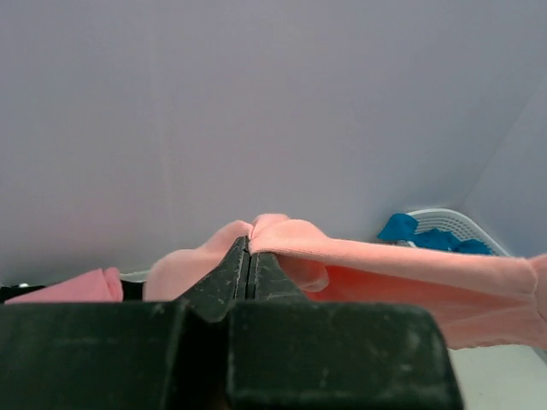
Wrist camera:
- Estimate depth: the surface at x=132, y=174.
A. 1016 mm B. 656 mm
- B. 656 mm
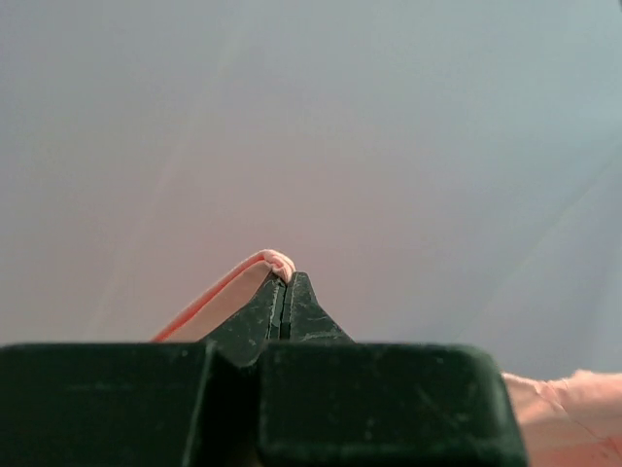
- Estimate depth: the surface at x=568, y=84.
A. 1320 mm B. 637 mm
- B. 637 mm
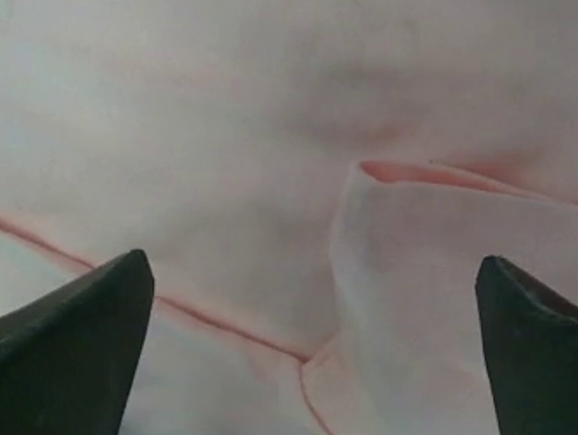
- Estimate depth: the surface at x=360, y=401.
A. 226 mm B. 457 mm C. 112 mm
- A. 226 mm
